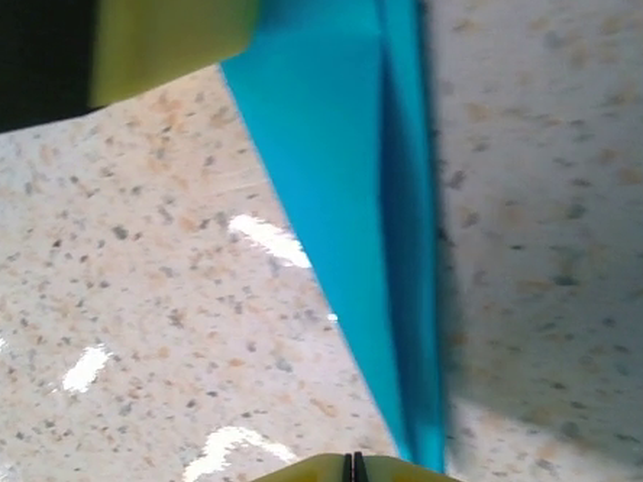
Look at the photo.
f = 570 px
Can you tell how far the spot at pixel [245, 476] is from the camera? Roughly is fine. The depth is 14 centimetres.
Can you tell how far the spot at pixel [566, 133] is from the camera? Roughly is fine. The depth is 9 centimetres.
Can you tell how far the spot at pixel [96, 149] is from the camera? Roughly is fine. The depth is 13 centimetres.
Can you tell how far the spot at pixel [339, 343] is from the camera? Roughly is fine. The depth is 12 centimetres.
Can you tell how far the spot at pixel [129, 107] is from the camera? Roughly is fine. The depth is 12 centimetres.
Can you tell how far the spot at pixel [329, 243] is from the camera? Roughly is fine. The depth is 11 centimetres.
